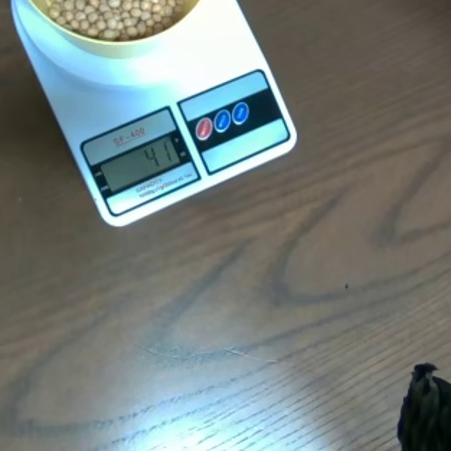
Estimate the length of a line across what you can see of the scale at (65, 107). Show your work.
Real size ~ 15.0 cm
Edges: (53, 109), (245, 22)
Size in pixels = sqrt((245 - 53)**2 + (109 - 22)**2) = 211 px
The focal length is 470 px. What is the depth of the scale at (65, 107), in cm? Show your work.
Distance from the camera = focal length * real size / size in pixels = 470 * 15.0 / 211 = 33.4 cm
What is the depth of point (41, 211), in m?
0.33
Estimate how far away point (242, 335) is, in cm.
33.4
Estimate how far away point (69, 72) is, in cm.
31.0
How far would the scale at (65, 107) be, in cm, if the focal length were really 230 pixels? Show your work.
Distance from the camera = focal length * real size / size in pixels = 230 * 15.0 / 211 = 16.4 cm
